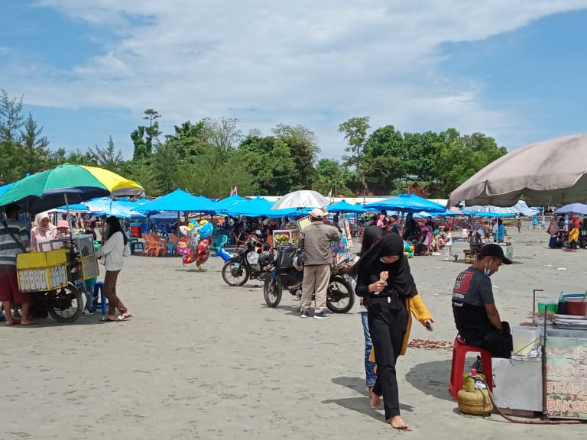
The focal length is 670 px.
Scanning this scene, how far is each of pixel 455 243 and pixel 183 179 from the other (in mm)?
23390

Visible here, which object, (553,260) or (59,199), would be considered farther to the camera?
(553,260)

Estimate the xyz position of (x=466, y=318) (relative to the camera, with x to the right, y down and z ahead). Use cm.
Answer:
(143, 82, 562)

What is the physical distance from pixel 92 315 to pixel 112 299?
2.82 feet

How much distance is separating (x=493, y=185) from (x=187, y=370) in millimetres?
3541

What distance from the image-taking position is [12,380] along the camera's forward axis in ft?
20.9

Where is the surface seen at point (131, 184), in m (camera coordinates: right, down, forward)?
(-2.50, -0.55, 10.25)

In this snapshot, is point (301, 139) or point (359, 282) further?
point (301, 139)

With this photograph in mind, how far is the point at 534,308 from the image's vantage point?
564 cm

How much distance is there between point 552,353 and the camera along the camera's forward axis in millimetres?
5336

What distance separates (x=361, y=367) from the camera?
23.5 ft

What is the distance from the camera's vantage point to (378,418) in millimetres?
5372

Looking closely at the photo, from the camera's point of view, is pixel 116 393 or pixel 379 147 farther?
pixel 379 147

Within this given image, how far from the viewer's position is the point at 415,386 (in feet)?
21.0

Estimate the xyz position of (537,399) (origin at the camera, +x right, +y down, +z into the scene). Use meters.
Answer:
(1.93, 1.42, 5.39)

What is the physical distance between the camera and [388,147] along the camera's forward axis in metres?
79.5

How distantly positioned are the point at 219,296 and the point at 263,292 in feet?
3.20

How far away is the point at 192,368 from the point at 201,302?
17.3 ft

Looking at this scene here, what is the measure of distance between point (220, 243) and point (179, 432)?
22.4 meters

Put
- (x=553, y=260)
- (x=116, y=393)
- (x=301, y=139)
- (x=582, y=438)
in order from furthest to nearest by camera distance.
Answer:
(x=301, y=139), (x=553, y=260), (x=116, y=393), (x=582, y=438)

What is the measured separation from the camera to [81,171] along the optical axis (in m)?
9.73

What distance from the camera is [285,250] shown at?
11.7 metres

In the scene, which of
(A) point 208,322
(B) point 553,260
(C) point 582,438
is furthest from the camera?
(B) point 553,260
